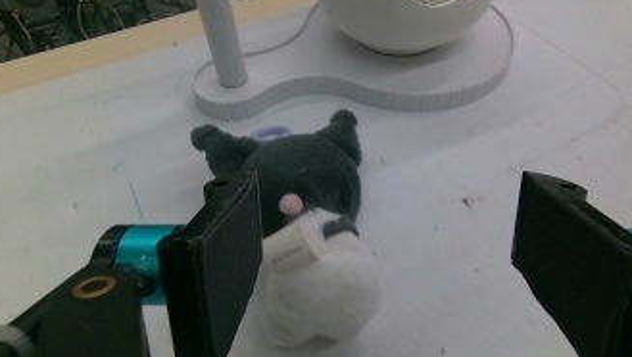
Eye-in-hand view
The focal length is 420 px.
Input: How far off is the plush toy @ (x=312, y=237) from whoever took this picture?
a: 17 cm
b: 2 cm
c: 8 cm
d: 4 cm
Output: a
Input: How far away from the viewer does pixel (x=527, y=204) sit?
a: 6 cm
b: 34 cm
c: 10 cm
d: 19 cm
Output: c
Input: Depth reading at pixel (x=70, y=110)?
a: 44 cm
b: 62 cm
c: 31 cm
Output: c
Input: Find the distance between pixel (x=33, y=73) and the camera.
a: 37 cm
b: 91 cm
c: 58 cm
d: 23 cm
Output: a
Input: I'd like the distance from the camera to pixel (x=283, y=348).
a: 37 cm
b: 20 cm
Output: b
Input: How far off is pixel (x=371, y=198) from whoever took this picture?
a: 6 cm
b: 15 cm
c: 25 cm
d: 10 cm
Output: c
Input: Can you tell if pixel (x=93, y=194) is more than 10 cm away from the camera?
a: Yes
b: No
Output: a
Input: Report the depth value at pixel (x=131, y=22).
a: 153 cm
b: 294 cm
Output: a
